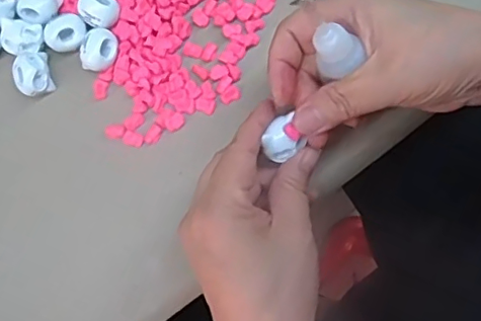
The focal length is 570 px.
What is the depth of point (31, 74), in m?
0.336
